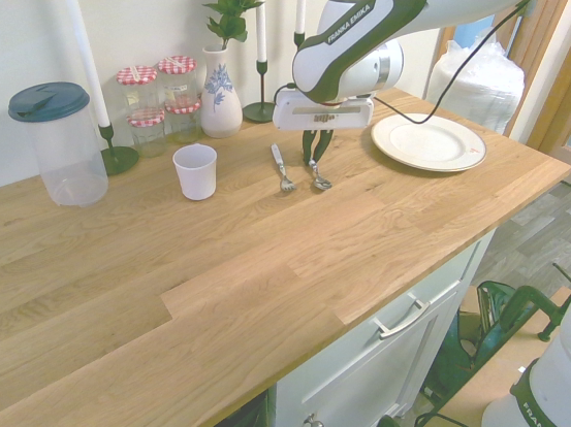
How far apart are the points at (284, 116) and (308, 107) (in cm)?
4.8
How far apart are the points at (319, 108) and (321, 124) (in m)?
0.036
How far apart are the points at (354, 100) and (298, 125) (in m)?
0.116
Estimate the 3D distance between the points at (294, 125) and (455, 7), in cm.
39.1
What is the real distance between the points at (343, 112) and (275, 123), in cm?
13.7
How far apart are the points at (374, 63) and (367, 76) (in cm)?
2.2
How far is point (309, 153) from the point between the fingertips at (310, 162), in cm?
3.8
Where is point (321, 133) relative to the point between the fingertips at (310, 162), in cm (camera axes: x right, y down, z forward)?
1.7, -5.8, -5.1
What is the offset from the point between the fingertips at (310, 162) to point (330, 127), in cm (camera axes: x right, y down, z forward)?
3.1, -6.8, -7.7
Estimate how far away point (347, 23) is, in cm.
52.5
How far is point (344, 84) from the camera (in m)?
0.598
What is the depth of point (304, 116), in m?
0.787
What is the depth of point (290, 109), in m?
0.772
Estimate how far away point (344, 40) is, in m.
0.535
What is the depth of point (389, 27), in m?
0.477
